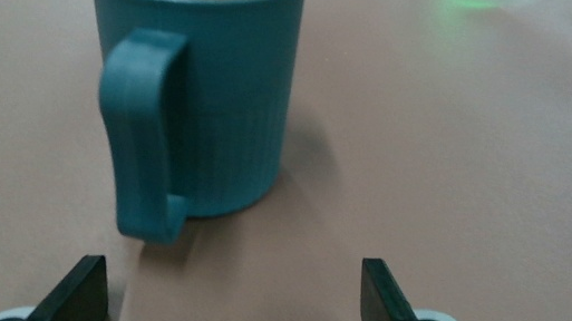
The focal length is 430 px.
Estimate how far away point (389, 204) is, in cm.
19.4
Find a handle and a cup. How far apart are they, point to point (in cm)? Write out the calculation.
Handle: at (139, 66), depth ≈ 12.1 cm
Cup: at (199, 18), depth ≈ 13.2 cm
Offset in the image plane ≈ 2.2 cm
Depth offset = 13.2 - 12.1 = 1.1 cm
Total distance = sqrt(offset in the image plane^2 + depth offset^2) = sqrt(2.2^2 + 1.1^2) = 2.5 cm
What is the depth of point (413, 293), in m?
0.15
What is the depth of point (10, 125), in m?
0.22
